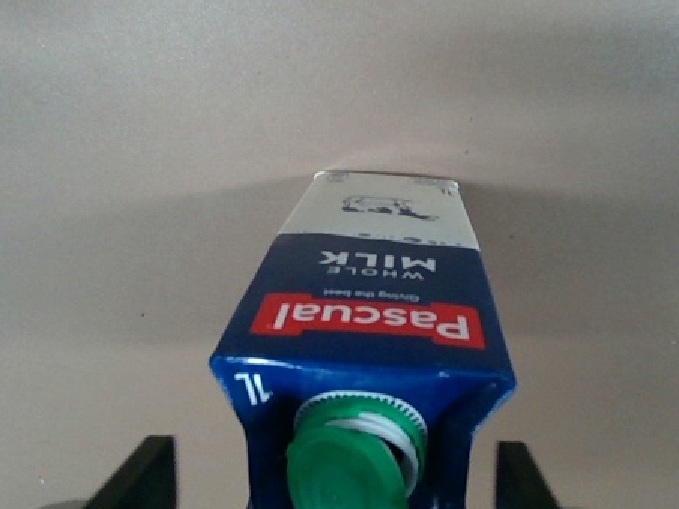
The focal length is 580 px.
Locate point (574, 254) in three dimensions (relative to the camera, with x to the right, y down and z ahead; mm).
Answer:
(128, 0, 311)

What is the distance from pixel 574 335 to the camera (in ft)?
1.076

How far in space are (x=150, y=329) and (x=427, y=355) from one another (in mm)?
254

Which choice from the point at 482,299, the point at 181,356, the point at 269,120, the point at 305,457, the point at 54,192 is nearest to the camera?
the point at 305,457

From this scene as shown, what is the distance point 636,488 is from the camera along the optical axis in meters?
0.363

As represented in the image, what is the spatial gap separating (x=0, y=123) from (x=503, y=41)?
261 mm

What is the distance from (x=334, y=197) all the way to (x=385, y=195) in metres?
0.024

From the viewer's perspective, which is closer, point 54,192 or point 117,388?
point 54,192

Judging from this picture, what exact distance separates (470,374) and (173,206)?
233mm

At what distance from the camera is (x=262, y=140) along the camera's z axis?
0.303m

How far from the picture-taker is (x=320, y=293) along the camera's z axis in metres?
0.160

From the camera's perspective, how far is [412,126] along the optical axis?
0.294 meters

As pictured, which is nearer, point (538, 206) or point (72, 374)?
point (538, 206)

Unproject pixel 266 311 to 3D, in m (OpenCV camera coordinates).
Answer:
(-0.018, 0.015, 0.150)

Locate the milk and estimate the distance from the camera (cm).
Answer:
(370, 310), 15.1 cm

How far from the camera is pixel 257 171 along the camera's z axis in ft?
1.016

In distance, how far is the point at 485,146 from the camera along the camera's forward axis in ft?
0.965

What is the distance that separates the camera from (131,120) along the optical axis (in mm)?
306
